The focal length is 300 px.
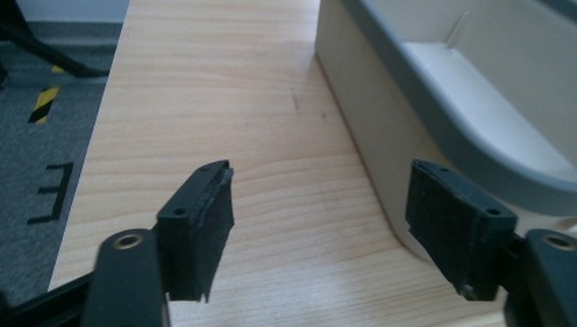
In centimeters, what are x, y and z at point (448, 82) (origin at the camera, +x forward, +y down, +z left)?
(29.6, -8.2, -16.1)

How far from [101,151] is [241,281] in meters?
0.13

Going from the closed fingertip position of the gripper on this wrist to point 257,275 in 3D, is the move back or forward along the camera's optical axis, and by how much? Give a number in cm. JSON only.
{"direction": "forward", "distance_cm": 4.1}

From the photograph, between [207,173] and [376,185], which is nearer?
[207,173]

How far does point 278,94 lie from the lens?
0.831 feet

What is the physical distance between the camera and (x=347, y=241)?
6.82 inches

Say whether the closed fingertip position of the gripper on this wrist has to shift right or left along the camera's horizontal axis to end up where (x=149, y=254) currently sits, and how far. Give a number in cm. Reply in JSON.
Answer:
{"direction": "left", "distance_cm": 3.8}

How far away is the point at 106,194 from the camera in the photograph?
0.17 metres

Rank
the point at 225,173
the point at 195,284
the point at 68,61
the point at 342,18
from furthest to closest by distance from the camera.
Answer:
the point at 68,61
the point at 342,18
the point at 225,173
the point at 195,284

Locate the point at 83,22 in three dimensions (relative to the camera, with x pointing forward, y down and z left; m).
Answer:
(1.196, -0.577, 0.838)

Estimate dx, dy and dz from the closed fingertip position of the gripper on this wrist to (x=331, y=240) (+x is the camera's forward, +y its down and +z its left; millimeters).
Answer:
(59, 37, -15)

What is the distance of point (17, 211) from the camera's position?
73.2 centimetres

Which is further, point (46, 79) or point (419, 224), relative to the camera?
point (46, 79)

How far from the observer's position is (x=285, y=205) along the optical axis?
7.27 inches

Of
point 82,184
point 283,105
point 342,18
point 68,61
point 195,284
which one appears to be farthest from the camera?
point 68,61

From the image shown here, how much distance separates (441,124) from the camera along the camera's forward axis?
0.392 ft

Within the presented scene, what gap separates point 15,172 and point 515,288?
1.08 meters

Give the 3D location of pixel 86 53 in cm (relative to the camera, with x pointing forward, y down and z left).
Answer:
(114.6, -43.0, 79.2)

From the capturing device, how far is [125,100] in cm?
22.6

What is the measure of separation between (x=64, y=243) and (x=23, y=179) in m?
0.87

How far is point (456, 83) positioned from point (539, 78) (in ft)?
0.21

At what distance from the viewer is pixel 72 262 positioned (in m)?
0.15

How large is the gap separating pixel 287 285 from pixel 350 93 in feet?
0.47

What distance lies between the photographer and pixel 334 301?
0.15m

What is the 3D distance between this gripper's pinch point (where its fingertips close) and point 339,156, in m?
0.11

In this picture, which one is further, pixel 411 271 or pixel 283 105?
pixel 283 105

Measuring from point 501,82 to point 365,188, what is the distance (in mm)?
205
